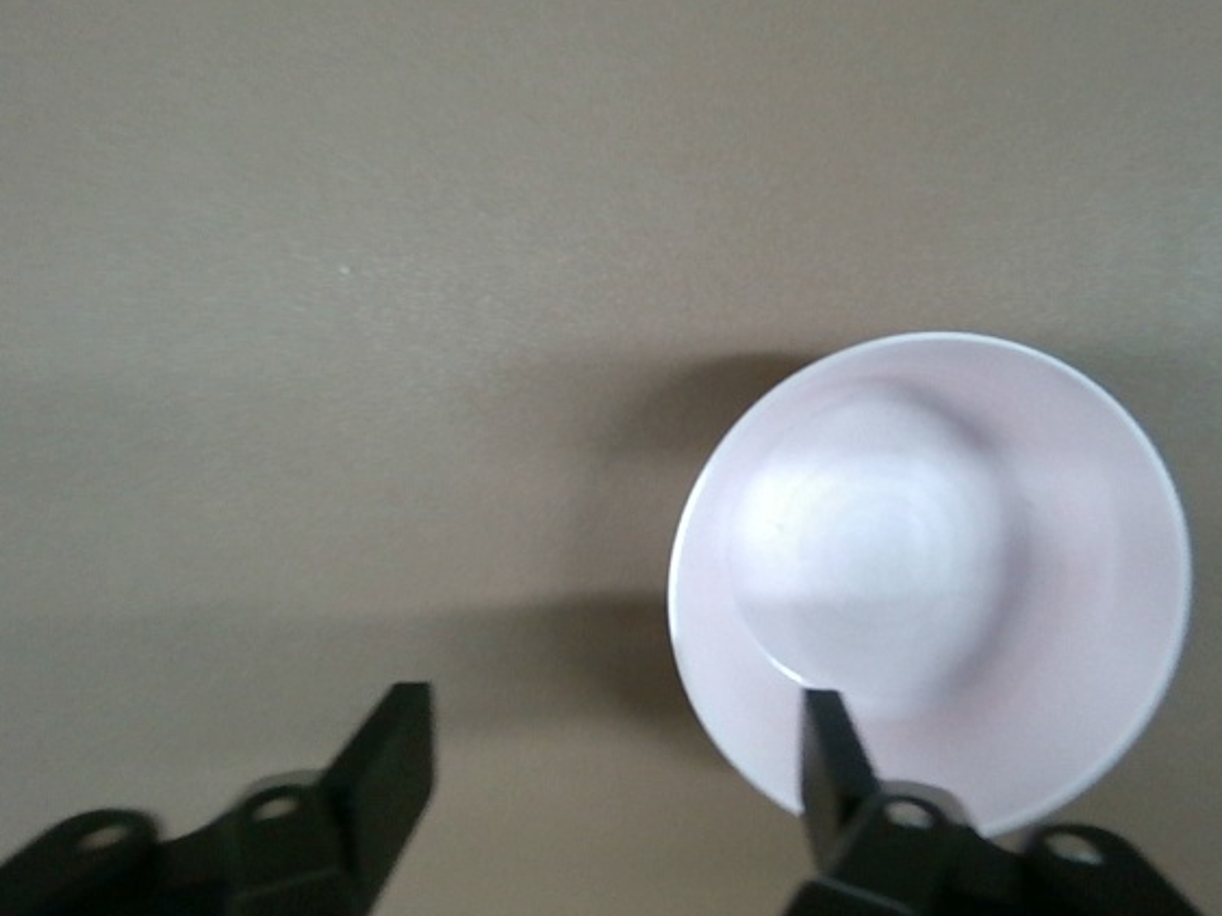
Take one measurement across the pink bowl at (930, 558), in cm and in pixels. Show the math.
Real span ≈ 12.2 cm
Opposite edges: (673, 547), (1186, 609)
Span in the image = √((1186 − 673)² + (609 − 547)²) = 517 px
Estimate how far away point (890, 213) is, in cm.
23.0
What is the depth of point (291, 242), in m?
0.23
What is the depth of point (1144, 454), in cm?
19.3
